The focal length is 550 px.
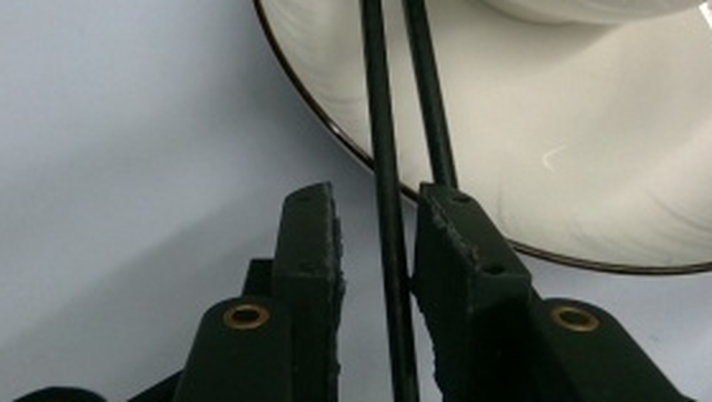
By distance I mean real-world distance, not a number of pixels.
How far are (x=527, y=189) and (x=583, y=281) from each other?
3.0cm

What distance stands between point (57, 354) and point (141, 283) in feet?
0.08

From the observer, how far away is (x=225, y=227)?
0.467ft

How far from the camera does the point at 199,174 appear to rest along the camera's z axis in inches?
5.80

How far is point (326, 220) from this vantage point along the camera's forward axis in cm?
9.0

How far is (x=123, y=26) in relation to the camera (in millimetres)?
162

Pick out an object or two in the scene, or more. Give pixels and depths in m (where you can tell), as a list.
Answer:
- chopsticks (375,82)
- saucer (616,146): 0.166 m

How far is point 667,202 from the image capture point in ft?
0.51

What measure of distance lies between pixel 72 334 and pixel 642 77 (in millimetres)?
180

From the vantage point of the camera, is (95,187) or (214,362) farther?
(95,187)

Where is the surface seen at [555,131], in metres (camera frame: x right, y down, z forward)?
(0.058, -0.021, 0.165)

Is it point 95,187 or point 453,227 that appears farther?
point 95,187

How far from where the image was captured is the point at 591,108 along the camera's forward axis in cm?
17.1

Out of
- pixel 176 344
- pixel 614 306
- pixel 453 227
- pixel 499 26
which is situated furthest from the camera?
pixel 499 26

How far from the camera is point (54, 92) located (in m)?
0.15

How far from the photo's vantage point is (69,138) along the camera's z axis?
0.476 feet

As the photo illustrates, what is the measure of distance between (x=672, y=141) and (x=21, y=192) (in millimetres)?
184

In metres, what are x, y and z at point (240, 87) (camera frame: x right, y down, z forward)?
(-0.034, -0.033, 0.161)
